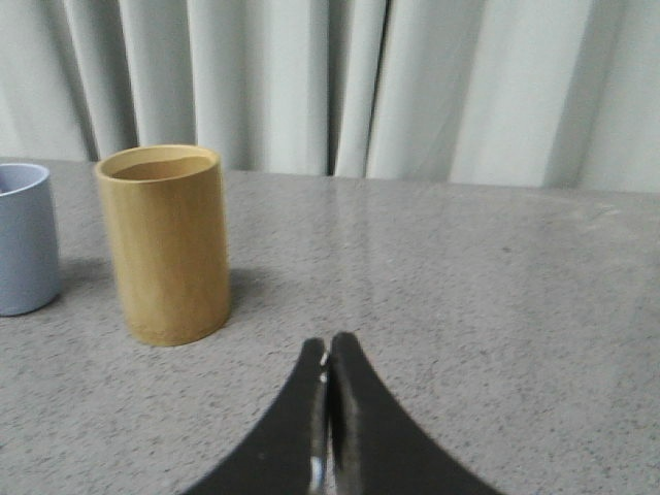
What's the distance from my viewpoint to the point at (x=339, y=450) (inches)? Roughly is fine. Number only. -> 3
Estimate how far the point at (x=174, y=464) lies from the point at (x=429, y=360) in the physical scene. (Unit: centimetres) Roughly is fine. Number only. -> 18
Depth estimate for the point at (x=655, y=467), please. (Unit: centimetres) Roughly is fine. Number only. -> 28
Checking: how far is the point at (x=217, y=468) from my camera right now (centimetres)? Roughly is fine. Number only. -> 7
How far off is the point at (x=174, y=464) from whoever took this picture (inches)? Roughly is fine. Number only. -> 11
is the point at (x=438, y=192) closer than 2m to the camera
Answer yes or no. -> Yes.
